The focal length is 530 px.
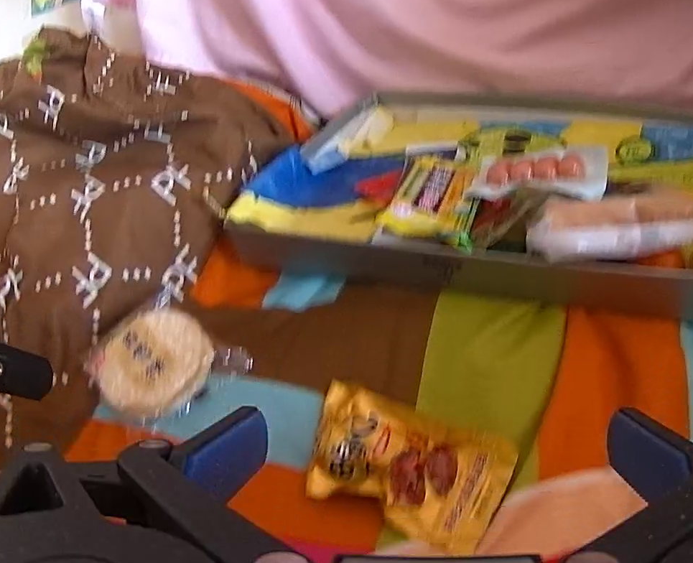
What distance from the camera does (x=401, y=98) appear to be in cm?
51.6

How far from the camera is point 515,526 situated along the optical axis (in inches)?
8.20

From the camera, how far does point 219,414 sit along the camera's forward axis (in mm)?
286

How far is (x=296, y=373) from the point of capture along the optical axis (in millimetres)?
296

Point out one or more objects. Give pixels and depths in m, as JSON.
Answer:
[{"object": "yellow candy packet", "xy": [429, 198], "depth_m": 0.322}, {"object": "grey shallow box", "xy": [505, 277], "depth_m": 0.278}, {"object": "striped blanket", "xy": [634, 360], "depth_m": 0.236}, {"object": "long wrapped bread roll", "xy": [620, 223], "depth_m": 0.229}, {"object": "golden snack pouch", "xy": [411, 467], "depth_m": 0.242}]

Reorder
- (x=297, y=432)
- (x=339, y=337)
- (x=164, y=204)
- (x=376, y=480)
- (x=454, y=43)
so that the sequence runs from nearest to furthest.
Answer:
(x=376, y=480), (x=297, y=432), (x=339, y=337), (x=164, y=204), (x=454, y=43)

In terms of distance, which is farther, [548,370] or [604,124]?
[604,124]

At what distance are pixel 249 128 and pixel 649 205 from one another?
1.086ft

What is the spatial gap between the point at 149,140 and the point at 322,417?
28.3 cm

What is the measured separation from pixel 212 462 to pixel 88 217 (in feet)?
1.060

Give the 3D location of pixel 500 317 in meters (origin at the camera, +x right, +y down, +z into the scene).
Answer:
(0.084, 0.020, 0.283)

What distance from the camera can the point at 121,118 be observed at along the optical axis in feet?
1.283

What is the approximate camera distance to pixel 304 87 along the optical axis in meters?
0.529

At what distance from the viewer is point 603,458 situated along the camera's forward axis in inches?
8.72

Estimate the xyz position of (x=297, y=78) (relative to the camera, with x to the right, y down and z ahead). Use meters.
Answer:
(-0.056, -0.209, 0.527)

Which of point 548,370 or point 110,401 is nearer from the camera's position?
point 548,370

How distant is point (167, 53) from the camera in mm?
568

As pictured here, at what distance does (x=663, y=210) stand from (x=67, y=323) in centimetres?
36.7
